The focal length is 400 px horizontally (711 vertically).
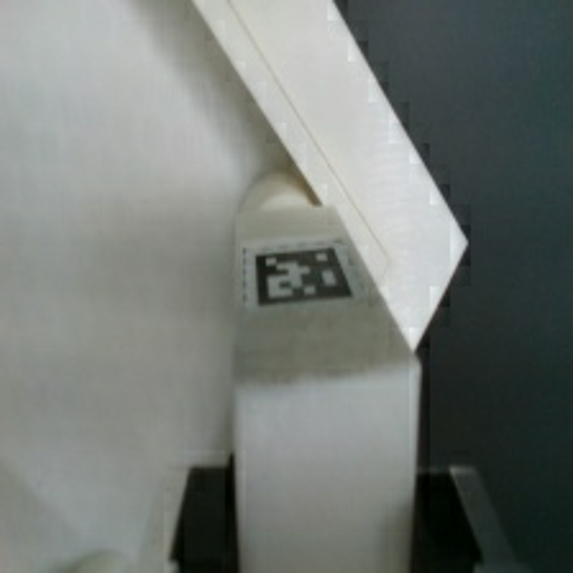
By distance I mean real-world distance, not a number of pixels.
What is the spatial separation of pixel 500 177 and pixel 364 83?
0.08 m

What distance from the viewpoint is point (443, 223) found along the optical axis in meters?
0.14

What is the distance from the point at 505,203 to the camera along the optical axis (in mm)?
171

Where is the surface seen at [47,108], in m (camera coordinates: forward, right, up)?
(0.138, -0.083, 0.033)

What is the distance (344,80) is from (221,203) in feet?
0.17

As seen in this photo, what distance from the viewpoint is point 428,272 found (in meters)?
0.14

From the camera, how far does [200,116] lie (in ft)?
0.47

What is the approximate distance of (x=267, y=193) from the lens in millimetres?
138

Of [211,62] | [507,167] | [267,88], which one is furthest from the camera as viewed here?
[507,167]

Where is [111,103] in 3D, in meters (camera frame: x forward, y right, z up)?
(0.140, -0.062, 0.035)

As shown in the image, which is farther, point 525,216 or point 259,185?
point 525,216

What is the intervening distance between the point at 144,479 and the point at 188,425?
0.02 m

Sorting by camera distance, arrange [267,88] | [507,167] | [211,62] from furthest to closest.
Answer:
[507,167] > [211,62] > [267,88]

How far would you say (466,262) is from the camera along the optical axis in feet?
0.57

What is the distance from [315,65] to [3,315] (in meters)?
0.12

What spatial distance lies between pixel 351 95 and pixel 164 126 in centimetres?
6.6

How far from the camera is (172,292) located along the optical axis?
154mm

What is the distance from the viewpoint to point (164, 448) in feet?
0.54

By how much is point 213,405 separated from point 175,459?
0.02 m

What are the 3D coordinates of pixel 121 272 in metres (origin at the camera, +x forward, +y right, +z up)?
(0.150, -0.063, 0.002)

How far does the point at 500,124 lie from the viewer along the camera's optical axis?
6.48 inches

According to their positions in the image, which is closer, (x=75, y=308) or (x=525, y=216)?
(x=75, y=308)

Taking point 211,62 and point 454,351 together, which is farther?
point 454,351
